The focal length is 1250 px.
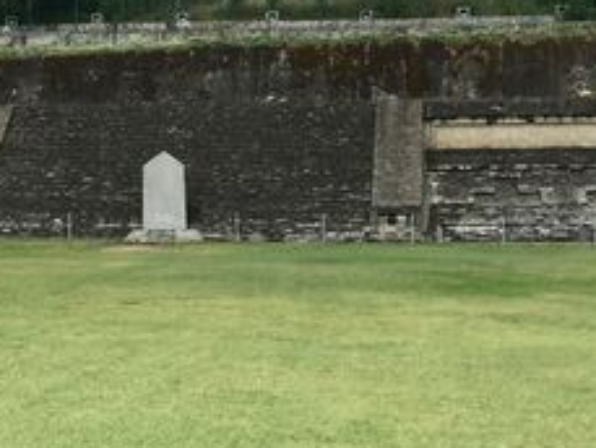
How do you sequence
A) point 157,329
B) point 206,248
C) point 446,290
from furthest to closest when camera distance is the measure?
1. point 206,248
2. point 446,290
3. point 157,329

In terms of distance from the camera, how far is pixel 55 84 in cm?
2564

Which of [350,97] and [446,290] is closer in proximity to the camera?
[446,290]

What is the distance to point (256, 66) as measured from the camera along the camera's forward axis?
83.6ft

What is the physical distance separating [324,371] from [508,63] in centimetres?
1860

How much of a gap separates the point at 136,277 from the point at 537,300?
14.6ft

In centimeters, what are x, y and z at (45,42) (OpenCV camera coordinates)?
(-600, -429, 2973)

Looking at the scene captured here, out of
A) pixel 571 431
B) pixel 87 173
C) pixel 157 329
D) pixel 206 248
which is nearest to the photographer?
pixel 571 431

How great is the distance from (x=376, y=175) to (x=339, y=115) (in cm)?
194

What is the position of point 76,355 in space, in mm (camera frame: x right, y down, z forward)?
(-1318, 782, 7365)

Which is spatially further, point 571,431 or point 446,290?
point 446,290

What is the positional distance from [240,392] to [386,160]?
644 inches

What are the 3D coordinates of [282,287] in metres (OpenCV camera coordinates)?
(-0.15, 0.61, 12.03)

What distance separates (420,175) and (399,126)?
1464mm

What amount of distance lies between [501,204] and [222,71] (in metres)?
6.75

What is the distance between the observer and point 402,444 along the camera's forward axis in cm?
511

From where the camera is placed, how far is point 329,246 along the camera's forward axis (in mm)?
19867

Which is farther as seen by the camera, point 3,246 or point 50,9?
point 50,9

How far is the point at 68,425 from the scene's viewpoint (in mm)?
5316

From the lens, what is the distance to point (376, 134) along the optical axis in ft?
75.5

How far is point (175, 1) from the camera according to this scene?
31.5 metres

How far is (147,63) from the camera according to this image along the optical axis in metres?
25.5

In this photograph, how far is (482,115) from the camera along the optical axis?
22.9 meters
